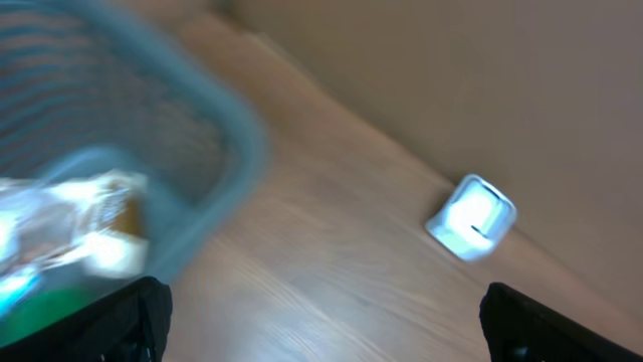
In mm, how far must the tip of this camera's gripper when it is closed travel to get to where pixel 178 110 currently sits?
316

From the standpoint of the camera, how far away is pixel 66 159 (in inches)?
17.90

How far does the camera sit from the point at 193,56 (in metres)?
0.63

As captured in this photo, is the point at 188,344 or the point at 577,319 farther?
the point at 577,319

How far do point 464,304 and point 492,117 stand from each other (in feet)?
1.10

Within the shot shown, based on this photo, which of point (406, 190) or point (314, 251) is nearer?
point (314, 251)

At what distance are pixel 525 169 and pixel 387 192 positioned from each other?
253mm

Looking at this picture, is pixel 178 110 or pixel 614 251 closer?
pixel 178 110

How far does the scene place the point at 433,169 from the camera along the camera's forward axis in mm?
699

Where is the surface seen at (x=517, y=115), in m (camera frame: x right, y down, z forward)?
(0.320, -0.110, 0.531)

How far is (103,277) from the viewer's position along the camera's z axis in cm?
41.0

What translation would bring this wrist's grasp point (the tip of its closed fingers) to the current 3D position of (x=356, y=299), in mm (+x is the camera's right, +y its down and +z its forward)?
(55, 157, 435)

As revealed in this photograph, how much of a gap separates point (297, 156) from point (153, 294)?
0.52 metres

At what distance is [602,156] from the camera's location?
1.635 ft

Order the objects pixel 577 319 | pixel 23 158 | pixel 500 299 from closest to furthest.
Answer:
pixel 500 299, pixel 23 158, pixel 577 319

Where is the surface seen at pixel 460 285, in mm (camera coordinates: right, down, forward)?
(255, 191, 601)

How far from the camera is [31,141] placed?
0.40 metres

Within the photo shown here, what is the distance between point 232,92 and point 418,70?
348 mm

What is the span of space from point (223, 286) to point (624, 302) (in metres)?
0.80

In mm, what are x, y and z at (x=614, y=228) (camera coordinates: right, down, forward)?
(516, 83, 571)

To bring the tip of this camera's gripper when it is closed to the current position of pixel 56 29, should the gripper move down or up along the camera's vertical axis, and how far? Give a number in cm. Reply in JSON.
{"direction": "up", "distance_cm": 18.4}

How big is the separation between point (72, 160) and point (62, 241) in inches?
5.03

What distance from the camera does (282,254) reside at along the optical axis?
523 millimetres

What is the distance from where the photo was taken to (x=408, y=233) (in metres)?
0.61

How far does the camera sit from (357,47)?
62.4 centimetres

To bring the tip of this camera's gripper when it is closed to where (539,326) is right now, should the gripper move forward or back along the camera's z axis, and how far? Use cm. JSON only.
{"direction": "back", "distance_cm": 2.4}

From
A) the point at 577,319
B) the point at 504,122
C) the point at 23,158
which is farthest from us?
the point at 577,319
